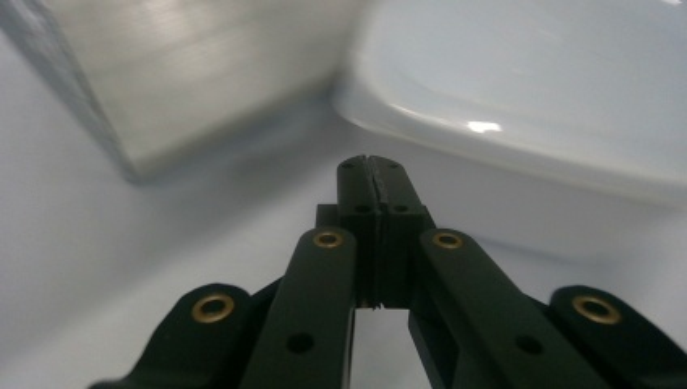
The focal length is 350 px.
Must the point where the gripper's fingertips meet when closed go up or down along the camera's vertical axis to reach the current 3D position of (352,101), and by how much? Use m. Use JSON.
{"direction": "up", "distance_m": 0.052}

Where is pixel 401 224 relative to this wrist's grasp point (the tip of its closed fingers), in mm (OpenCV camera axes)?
(4, 5, -27)

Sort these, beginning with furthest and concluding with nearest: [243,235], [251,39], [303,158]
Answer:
[251,39], [303,158], [243,235]

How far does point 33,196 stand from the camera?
15.3 centimetres

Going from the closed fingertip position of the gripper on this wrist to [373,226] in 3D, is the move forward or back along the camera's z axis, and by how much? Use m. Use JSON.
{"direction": "back", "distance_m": 0.026}

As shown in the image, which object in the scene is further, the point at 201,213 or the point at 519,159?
the point at 519,159

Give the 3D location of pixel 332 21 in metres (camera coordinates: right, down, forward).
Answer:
(-0.006, -0.101, 0.204)

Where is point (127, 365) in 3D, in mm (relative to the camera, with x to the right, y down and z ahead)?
(-74, 59, 120)

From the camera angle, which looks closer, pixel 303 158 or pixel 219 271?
pixel 219 271

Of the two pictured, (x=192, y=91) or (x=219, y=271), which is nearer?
(x=219, y=271)

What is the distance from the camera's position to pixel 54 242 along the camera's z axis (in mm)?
142

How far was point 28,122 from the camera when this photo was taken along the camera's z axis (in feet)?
0.573

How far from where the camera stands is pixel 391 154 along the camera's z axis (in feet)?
0.571

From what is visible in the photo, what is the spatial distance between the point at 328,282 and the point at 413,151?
123 mm

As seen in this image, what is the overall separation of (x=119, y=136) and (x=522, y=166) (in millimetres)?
189

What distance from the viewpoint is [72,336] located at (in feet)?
0.406

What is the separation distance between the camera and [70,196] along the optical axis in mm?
154

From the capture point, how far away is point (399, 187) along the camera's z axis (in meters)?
0.098

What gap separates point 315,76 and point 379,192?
10.5 centimetres

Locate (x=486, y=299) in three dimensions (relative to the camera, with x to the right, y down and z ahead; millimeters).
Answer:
(25, 18, 61)

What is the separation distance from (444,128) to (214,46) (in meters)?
0.131

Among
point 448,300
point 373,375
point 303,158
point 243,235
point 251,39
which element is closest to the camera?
point 448,300

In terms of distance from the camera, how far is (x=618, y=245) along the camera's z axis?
0.152 meters

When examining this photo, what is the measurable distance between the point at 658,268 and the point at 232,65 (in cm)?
21.6

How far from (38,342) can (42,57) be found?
0.163 m

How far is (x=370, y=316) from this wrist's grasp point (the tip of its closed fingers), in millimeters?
47

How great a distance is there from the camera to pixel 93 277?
0.443 ft
